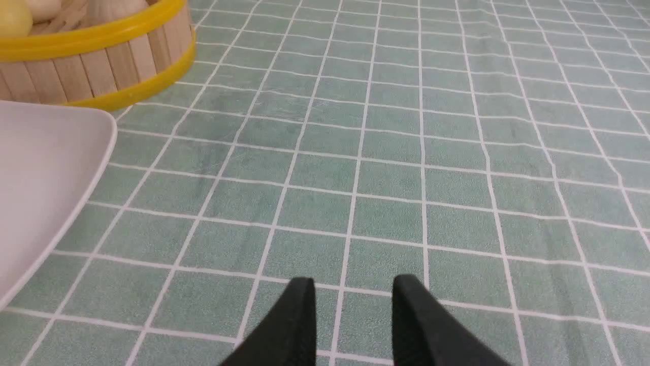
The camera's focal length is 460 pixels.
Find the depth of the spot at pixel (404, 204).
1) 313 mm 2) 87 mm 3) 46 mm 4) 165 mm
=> 1
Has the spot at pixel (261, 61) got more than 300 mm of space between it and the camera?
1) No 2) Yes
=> 2
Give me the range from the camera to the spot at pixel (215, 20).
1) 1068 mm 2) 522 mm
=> 2
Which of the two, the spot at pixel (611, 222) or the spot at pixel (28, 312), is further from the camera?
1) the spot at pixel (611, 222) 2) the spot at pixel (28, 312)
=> 1
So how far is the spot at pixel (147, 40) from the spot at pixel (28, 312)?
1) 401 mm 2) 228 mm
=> 2
